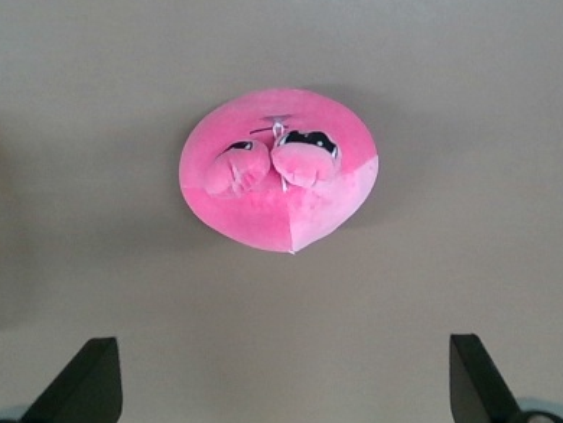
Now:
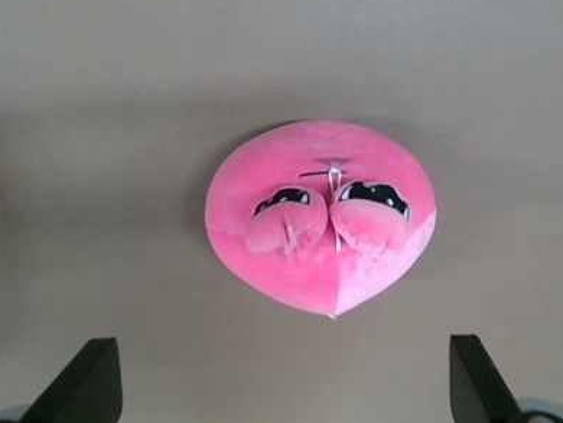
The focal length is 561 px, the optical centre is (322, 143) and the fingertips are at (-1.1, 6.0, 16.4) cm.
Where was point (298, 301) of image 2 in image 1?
[260, 240]
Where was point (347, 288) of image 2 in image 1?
[296, 222]
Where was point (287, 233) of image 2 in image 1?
[233, 173]
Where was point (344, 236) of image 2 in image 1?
[283, 174]
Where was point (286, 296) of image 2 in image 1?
[249, 237]
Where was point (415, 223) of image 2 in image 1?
[350, 163]
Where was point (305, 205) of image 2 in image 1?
[247, 151]
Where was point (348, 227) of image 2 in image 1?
[285, 165]
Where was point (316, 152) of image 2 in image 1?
[264, 113]
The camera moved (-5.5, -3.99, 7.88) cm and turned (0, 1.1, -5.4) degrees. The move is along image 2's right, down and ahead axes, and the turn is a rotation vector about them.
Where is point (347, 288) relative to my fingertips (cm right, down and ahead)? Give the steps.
In image 1: (296, 222)
Lens distortion: small
Corrected for the turn = (296, 222) rotated by (0, -1.1, 5.4) degrees = (278, 219)
Parallax in x = 278 - 347 = -69 px
Pixels from centre = 278 - 322 = -44 px
Depth = (focal length * move right - pixels from centre * move ahead) / parallax = (561 * (-5.5) - (-44) * 7.88) / (-69) = (-3085.5 - (-346.72)) / (-69) = -2738.78 / (-69) = 39.7 cm
Right of the camera = (x - centre x) * depth / focal length = (347 - 322) * 39.7 / 561 = 1.8 cm
Down from the camera = (y - centre y) * depth / focal length = (288 - 143) * 39.7 / 561 = 10.3 cm
From the fingertips = (right, down, depth) - fingertips = (1.8, 10.3, 39.7) - (-1.1, 6.0, 16.4) = (2.9, 4.3, 23.3) cm
Between the fingers? no
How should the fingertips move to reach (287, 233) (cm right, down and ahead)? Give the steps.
In image 1: (233, 173)
Lens distortion: small
Corrected for the turn = (233, 173) rotated by (0, -1.1, 5.4) degrees = (219, 164)
Parallax in y = 164 - 233 = -69 px
Pixels from centre = 164 - 143 = 21 px
Depth = (focal length * move down - pixels from centre * move ahead) / parallax = (561 * (-3.99) - 21 * 7.88) / (-69) = (-2238.39 - 165.48) / (-69) = -2403.87 / (-69) = 34.8 cm
Right of the camera = (x - centre x) * depth / focal length = (287 - 322) * 34.8 / 561 = -2.2 cm
Down from the camera = (y - centre y) * depth / focal length = (233 - 143) * 34.8 / 561 = 5.6 cm
From the fingertips = (right, down, depth) - fingertips = (-2.2, 5.6, 34.8) - (-1.1, 6.0, 16.4) = (-1.1, -0.4, 18.4) cm
Between the fingers? no
